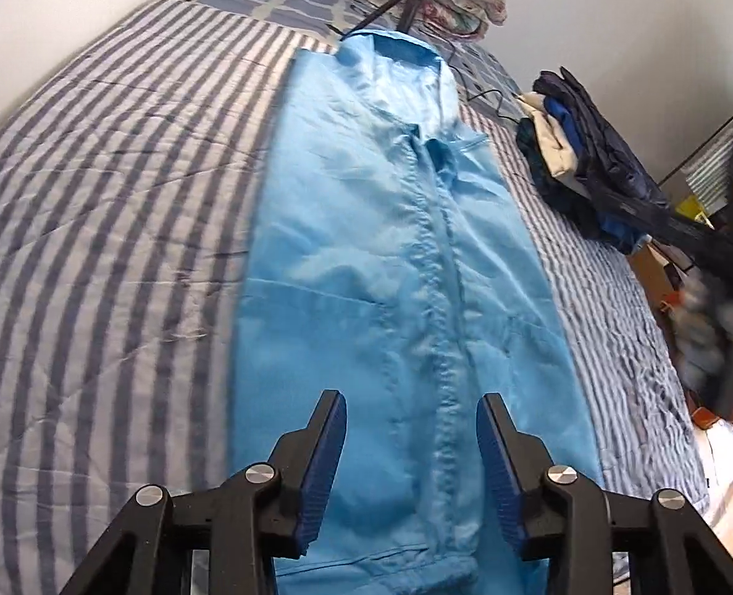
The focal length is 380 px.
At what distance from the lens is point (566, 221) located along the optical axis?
63.7cm

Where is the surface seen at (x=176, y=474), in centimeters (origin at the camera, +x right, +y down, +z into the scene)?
(-10.6, 9.4, 17.3)

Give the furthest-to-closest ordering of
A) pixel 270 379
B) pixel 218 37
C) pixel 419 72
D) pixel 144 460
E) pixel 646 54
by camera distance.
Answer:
pixel 646 54, pixel 419 72, pixel 218 37, pixel 270 379, pixel 144 460

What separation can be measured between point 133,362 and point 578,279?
57.0cm

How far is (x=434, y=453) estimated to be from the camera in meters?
0.240

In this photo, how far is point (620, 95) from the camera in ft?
5.492

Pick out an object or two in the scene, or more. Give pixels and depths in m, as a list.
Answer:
- long light-blue garment (402, 286): 0.302 m
- striped bed (87, 262): 0.206 m

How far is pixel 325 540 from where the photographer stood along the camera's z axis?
182 mm

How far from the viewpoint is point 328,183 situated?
33.7 centimetres

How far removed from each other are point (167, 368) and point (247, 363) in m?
0.051

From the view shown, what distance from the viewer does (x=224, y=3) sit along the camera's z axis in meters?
0.582

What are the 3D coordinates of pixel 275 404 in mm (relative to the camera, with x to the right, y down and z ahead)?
(-53, 60, 208)

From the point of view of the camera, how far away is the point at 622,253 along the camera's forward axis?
677 millimetres

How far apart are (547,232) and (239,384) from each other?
0.522 meters

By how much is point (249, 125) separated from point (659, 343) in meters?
0.747

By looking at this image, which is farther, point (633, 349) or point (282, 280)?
point (633, 349)

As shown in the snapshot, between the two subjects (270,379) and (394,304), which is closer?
(270,379)

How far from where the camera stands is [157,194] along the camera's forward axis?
258mm
